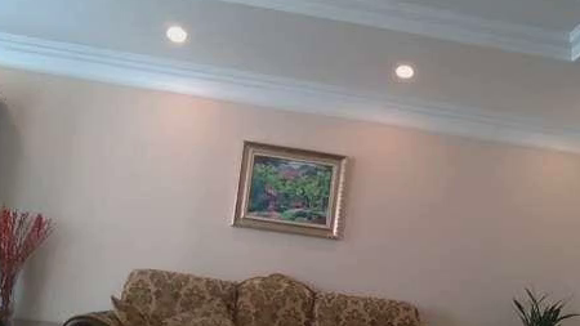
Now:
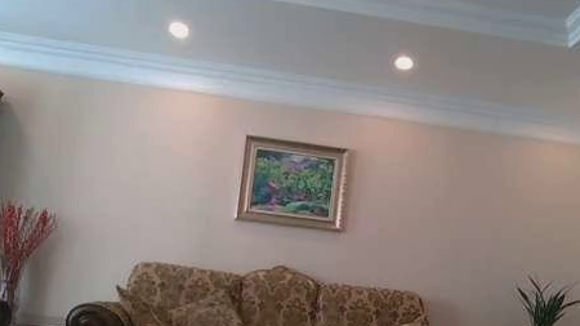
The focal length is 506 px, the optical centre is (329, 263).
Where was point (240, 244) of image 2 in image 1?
[236, 251]
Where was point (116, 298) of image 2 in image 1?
[111, 308]
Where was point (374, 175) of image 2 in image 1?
[372, 183]
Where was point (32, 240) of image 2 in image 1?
[27, 245]
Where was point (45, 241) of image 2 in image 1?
[40, 246]
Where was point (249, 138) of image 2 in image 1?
[247, 144]
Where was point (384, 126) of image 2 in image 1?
[384, 134]
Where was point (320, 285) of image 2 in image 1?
[316, 294]
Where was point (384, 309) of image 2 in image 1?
[380, 320]
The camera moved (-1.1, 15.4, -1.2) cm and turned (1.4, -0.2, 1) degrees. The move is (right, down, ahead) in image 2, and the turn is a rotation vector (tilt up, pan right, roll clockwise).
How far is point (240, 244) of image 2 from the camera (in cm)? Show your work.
Same point in image 1: (236, 251)
Lens distortion: small
With the camera's turn undone = (236, 251) rotated by (-1.4, 0.2, -1) degrees = (238, 265)
Shift in y = 265 - 244 = 21 px
Pixels from centre = 265 - 263 = 2 px
Depth = (focal length × move down - pixels from centre × move ahead) / shift = (506 × 15.4 - 2 × (-1.2)) / 21 = (7792.4 - (-2.4)) / 21 = 7794.8 / 21 = 371.2 cm
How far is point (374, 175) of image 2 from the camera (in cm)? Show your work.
Same point in image 1: (372, 183)
Lens distortion: small
With the camera's turn undone = (372, 183) rotated by (-1.4, 0.2, -1) degrees = (372, 195)
Shift in y = 195 - 175 = 20 px
Pixels from centre = 195 - 263 = -68 px
Depth = (focal length × move down - pixels from centre × move ahead) / shift = (506 × 15.4 - (-68) × (-1.2)) / 20 = (7792.4 - 81.6) / 20 = 7710.8 / 20 = 385.5 cm
